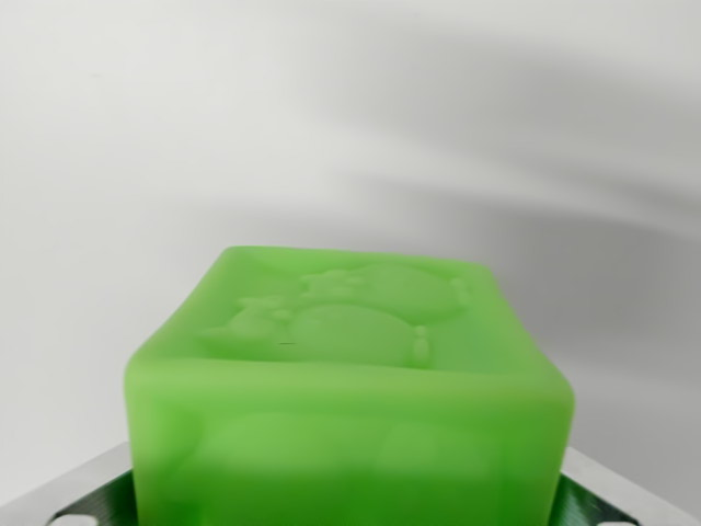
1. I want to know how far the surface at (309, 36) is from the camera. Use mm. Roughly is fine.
226
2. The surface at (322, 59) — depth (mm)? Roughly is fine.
228
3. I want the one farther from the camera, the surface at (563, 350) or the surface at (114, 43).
surface at (563, 350)
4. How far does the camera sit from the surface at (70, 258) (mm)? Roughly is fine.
252
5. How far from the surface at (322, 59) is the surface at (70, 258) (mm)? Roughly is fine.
143
